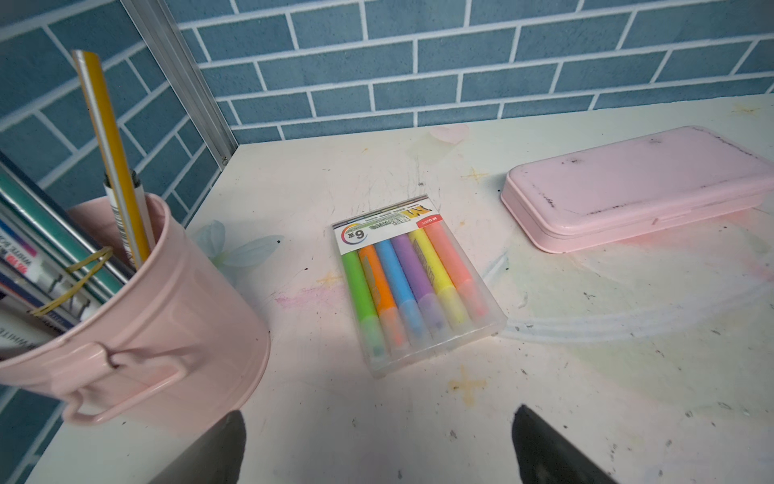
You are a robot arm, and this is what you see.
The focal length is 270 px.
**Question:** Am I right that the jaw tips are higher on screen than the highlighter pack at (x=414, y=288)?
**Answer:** No.

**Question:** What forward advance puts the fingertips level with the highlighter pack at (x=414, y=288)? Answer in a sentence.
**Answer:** Measured along the approach axis, the fingertips are short of the highlighter pack at (x=414, y=288) by 4.6 inches.

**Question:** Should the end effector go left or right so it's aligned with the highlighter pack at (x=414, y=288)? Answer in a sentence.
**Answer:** With the gripper as reference, the highlighter pack at (x=414, y=288) sits to the right.

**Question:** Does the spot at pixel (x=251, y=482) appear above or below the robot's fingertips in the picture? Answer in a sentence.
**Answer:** The spot at pixel (x=251, y=482) appears below the robot's fingertips in the picture.

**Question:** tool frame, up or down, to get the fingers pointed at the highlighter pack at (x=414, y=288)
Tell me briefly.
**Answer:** It's down.

